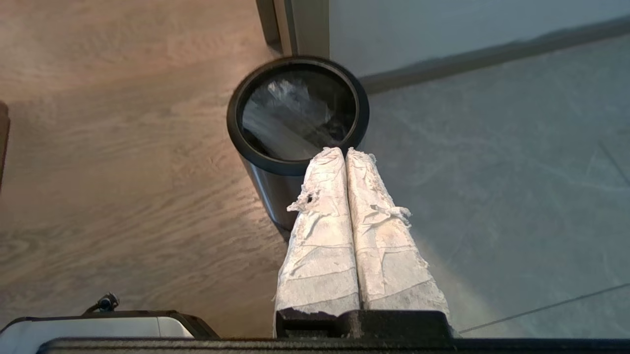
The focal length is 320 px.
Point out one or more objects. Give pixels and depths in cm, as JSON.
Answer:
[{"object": "trash bag", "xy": [290, 118], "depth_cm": 55.0}]

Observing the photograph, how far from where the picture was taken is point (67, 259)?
28.66 inches

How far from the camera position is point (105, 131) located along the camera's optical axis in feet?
2.833

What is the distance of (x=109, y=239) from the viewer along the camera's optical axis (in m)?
0.742

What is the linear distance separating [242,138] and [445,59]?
65.6 cm

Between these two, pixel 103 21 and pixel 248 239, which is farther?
pixel 103 21

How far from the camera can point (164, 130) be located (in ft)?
2.807

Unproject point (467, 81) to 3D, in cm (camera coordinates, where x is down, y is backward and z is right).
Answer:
(-27.3, -88.6, 42.4)

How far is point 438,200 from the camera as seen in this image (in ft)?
2.438

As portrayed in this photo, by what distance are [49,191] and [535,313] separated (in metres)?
1.166

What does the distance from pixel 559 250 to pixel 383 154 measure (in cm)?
44.1

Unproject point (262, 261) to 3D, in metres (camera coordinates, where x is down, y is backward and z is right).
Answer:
(0.184, -0.705, -0.121)

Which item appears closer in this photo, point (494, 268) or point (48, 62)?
point (494, 268)

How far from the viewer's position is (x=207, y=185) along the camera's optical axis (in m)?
0.784

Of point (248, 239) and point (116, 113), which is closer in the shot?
point (248, 239)

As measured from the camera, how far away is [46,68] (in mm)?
969

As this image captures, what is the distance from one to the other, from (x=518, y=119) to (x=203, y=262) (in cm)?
87.1

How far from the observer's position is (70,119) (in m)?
0.886
